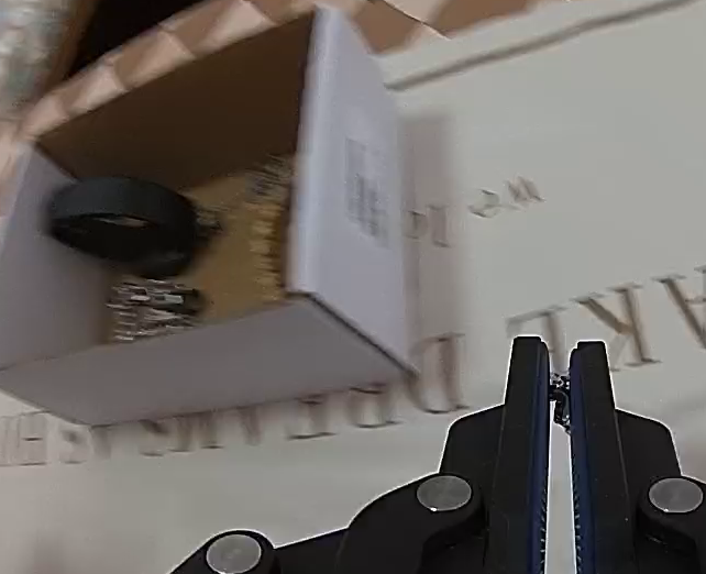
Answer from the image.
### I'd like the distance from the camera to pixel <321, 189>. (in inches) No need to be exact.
Roughly 8 inches.

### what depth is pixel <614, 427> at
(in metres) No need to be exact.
I'd say 0.09 metres.

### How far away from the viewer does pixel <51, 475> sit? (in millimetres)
Around 314 millimetres.

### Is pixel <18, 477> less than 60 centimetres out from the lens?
Yes

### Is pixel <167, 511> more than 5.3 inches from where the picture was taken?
Yes

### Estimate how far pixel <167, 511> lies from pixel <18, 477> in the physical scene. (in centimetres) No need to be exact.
Estimated: 12 centimetres.

